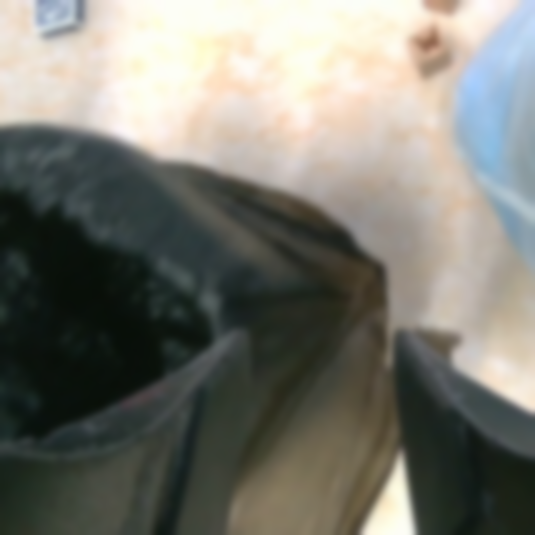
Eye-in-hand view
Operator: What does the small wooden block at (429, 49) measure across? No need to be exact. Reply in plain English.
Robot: The small wooden block at (429, 49) measures 32 mm across.
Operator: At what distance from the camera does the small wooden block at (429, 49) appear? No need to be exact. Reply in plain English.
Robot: Relative to the camera, the small wooden block at (429, 49) sits at a depth of 430 mm.
